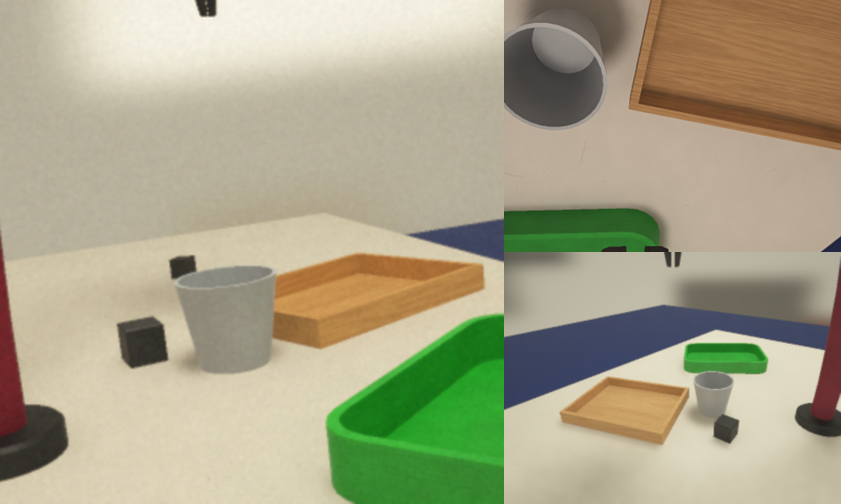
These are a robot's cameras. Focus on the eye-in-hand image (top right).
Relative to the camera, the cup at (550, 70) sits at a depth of four hundred twenty-one millimetres.
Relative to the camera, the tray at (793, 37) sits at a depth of four hundred fifteen millimetres.
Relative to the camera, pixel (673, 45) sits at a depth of four hundred sixteen millimetres.
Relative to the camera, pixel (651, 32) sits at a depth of three hundred eighty-four millimetres.
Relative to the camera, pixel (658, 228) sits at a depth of five hundred twenty-four millimetres.
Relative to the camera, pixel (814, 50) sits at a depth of four hundred twenty-one millimetres.
